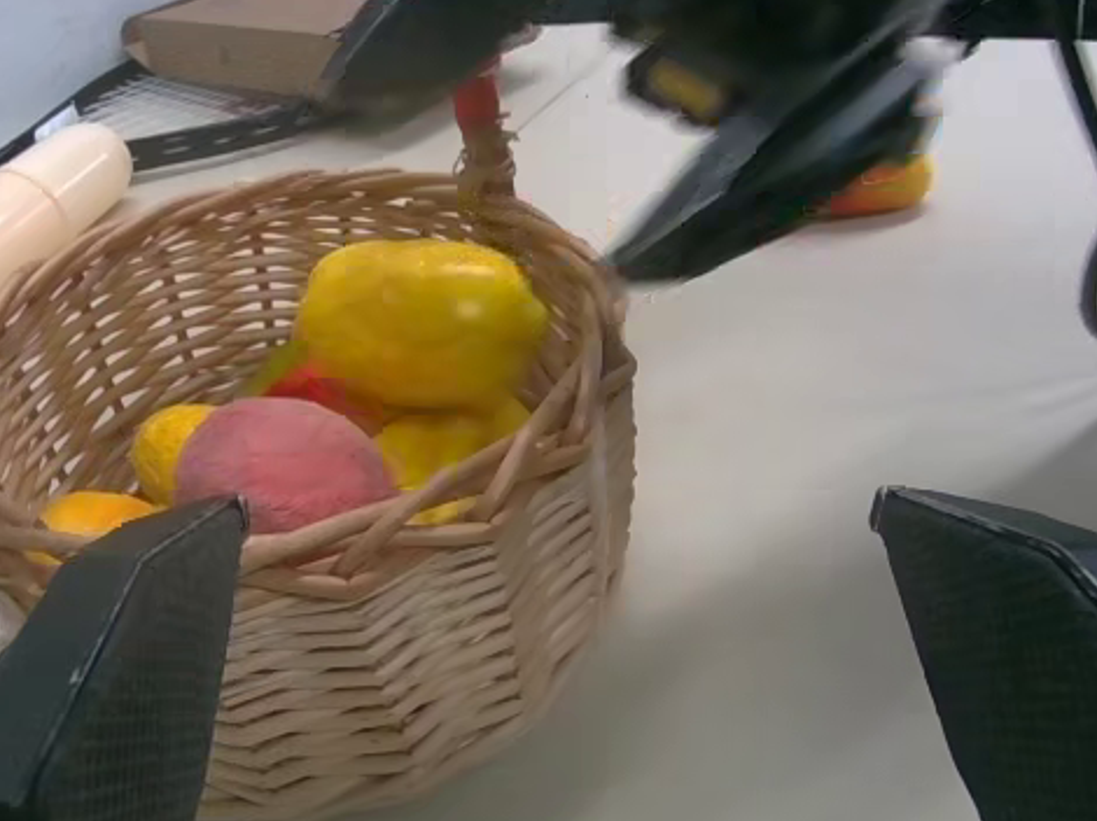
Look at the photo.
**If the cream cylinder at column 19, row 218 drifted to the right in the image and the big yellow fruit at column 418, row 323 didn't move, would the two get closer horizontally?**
yes

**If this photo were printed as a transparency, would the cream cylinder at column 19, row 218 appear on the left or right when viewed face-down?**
right

